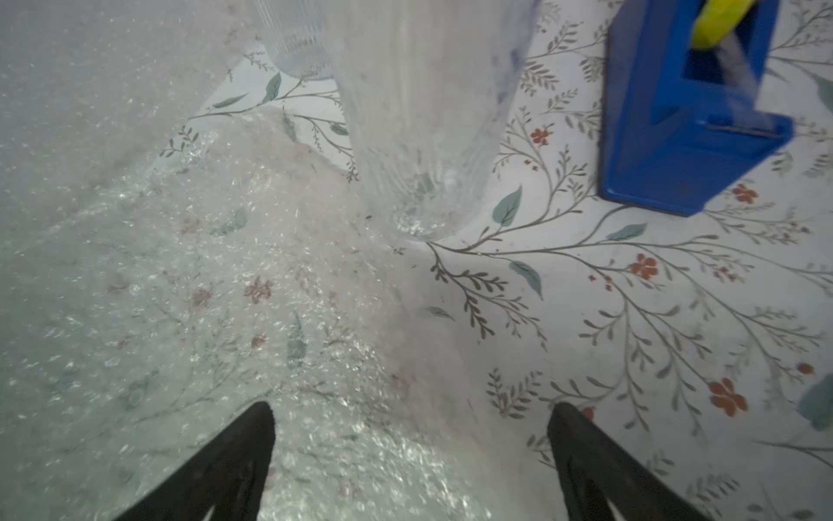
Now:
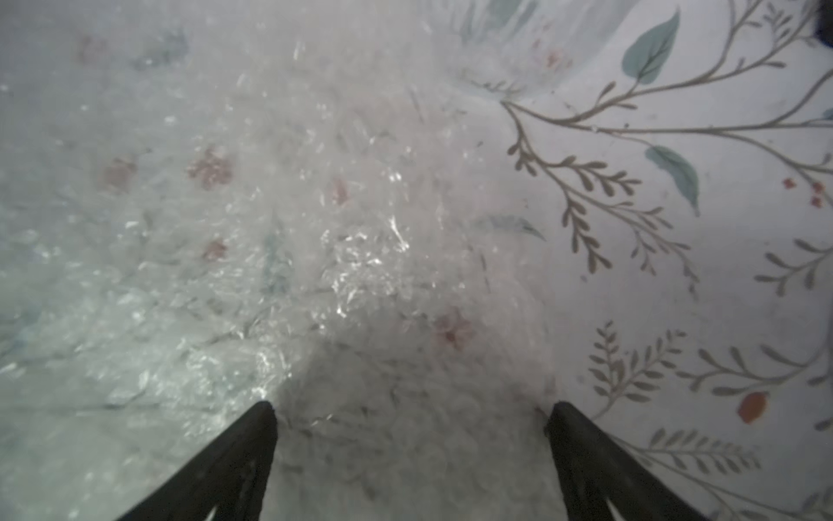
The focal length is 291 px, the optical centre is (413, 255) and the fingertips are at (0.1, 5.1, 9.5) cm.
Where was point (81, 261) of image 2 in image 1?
[178, 352]
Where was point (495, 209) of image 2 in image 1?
[425, 303]
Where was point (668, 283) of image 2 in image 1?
[529, 342]
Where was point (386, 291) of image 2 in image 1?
[362, 358]
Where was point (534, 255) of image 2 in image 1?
[449, 330]
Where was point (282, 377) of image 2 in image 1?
[302, 417]
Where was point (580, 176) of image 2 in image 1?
[473, 281]
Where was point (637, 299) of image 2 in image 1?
[511, 353]
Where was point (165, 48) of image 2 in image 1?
[230, 224]
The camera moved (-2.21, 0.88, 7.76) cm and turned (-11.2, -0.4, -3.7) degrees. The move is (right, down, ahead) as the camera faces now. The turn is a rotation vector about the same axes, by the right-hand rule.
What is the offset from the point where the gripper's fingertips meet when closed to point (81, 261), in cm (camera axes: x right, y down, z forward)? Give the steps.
In image 1: (178, 352)
Lens distortion: small
Corrected for the turn = (178, 352) rotated by (11.2, 0.4, 3.7) degrees = (187, 277)
Disparity in x = 187 - 81 = 106 px
Pixels from centre = 187 - 413 = -226 px
Depth = (focal length * move right - pixels from centre * move ahead) / disparity = (291 * (-2.21) - (-226) * 7.76) / 106 = (-643.11 - (-1753.76)) / 106 = 1110.65 / 106 = 10.5 cm
Right of the camera = (x - centre x) * depth / focal length = (81 - 413) * 10.5 / 291 = -12.0 cm
Down from the camera = (y - centre y) * depth / focal length = (261 - 255) * 10.5 / 291 = 0.2 cm
Offset = (right, down, depth) - fingertips = (-12.0, 0.2, 10.5) - (0.1, 5.1, 9.5) = (-12.1, -4.9, 1.0) cm
Between the fingers? no
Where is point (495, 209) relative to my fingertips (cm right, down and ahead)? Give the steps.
In image 1: (425, 303)
Lens distortion: small
Corrected for the turn = (425, 303) rotated by (11.2, 0.4, 3.7) degrees = (426, 246)
Disparity in x = 426 - 495 = -69 px
Pixels from centre = 426 - 413 = 13 px
Depth = (focal length * move right - pixels from centre * move ahead) / disparity = (291 * (-2.21) - 13 * 7.76) / (-69) = (-643.11 - 100.88) / (-69) = -743.99 / (-69) = 10.8 cm
Right of the camera = (x - centre x) * depth / focal length = (495 - 413) * 10.8 / 291 = 3.0 cm
Down from the camera = (y - centre y) * depth / focal length = (209 - 255) * 10.8 / 291 = -1.7 cm
Offset = (right, down, depth) - fingertips = (3.0, -1.7, 10.8) - (0.1, 5.1, 9.5) = (2.9, -6.8, 1.3) cm
Between the fingers? no
